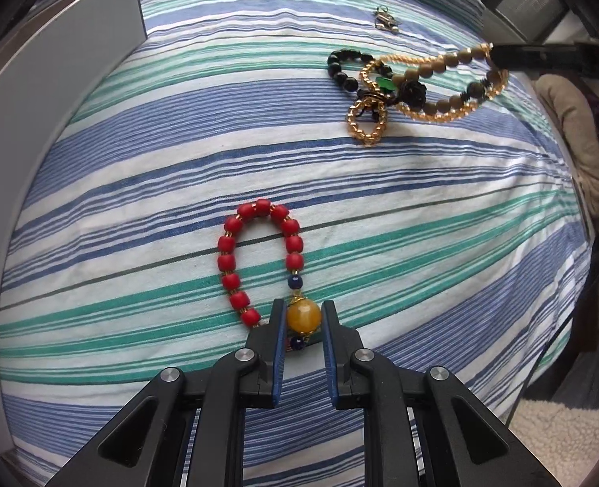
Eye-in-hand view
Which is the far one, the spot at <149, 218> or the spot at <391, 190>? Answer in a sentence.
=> The spot at <391, 190> sits farther back.
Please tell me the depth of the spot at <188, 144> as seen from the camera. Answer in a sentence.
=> It's 13.3 centimetres away.
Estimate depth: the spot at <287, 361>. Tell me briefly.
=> Depth: 11.6 centimetres.
